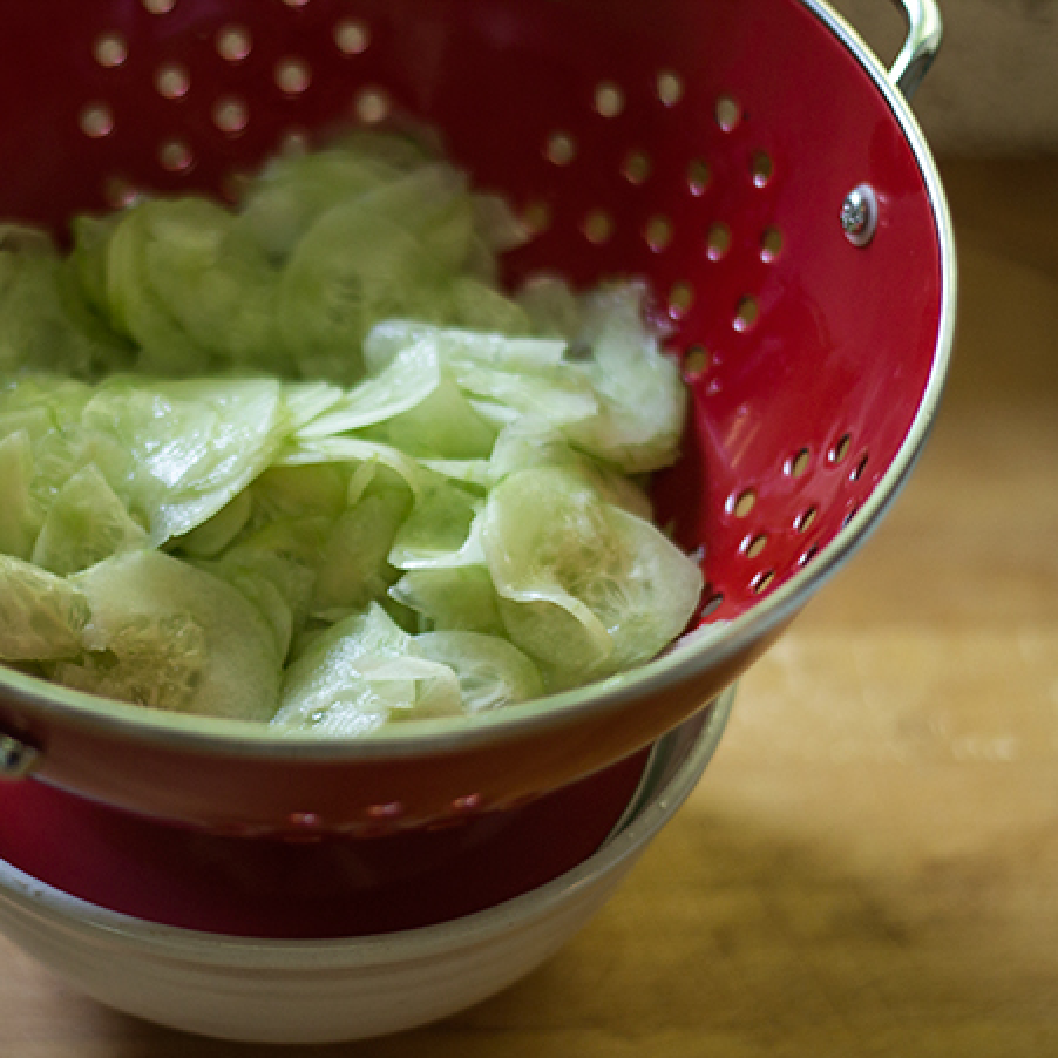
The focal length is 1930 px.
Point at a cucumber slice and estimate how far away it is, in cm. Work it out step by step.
Position in the image: (174, 641)
Edge pixels: (71, 580), (280, 679)
Size in pixels = sqrt((280 - 71)^2 + (679 - 580)^2) = 231 px
True size: about 4.6 cm
Depth = focal length * true size / size in pixels = 1930 * 4.6 / 231 = 38.4 cm
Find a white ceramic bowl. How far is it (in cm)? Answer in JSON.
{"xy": [292, 967], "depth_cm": 35.2}
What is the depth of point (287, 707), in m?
0.38
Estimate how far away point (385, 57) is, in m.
0.47
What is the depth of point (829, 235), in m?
0.40
